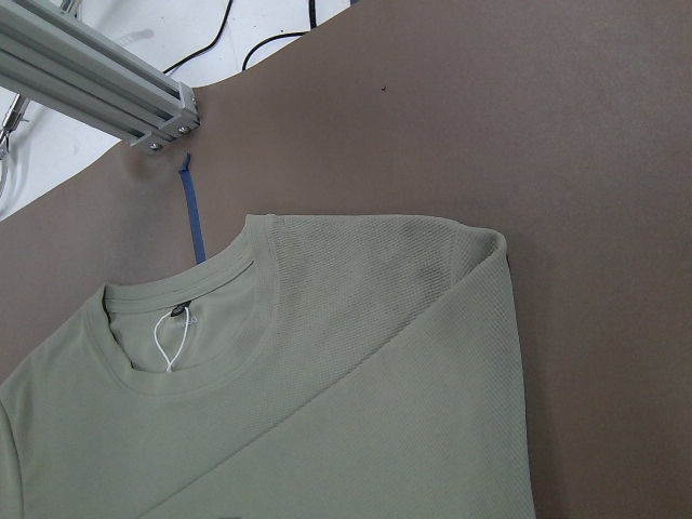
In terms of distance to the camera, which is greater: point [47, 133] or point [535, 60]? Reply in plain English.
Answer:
Looks like point [47, 133].
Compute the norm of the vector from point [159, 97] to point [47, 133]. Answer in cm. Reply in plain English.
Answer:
Around 44.5 cm, point to point.
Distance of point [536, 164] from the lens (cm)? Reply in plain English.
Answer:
Approximately 30.3 cm.
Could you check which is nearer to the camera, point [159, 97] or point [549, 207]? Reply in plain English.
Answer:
Point [549, 207] is closer.
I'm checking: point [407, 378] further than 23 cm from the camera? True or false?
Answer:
true
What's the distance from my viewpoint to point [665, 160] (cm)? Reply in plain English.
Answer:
About 27.3 cm.
